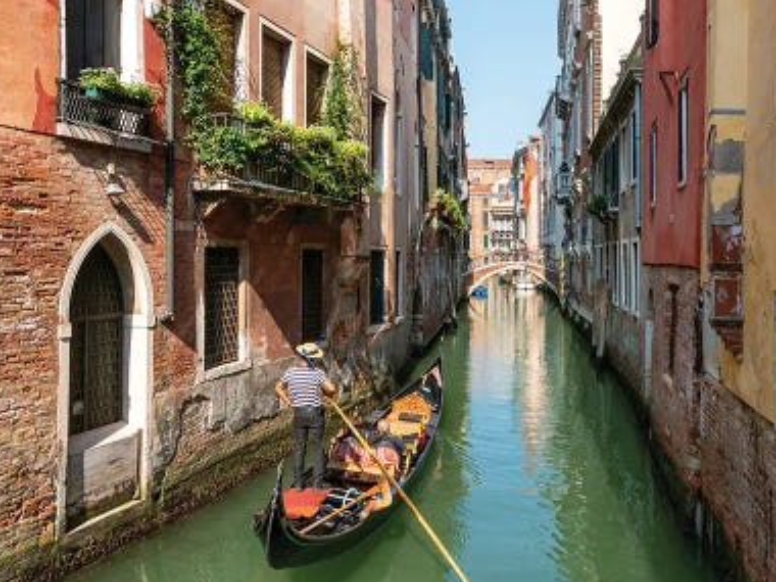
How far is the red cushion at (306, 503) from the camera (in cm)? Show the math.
Edge pixels: (280, 496), (326, 496)
Physical size ~ 33.8 cm
Size in the image = 326 - 280 = 46 px
Focal length ~ 840 px
Distance from the camera = focal length * physical size / size in the image = 840 * 33.8 / 46 = 617.2 cm
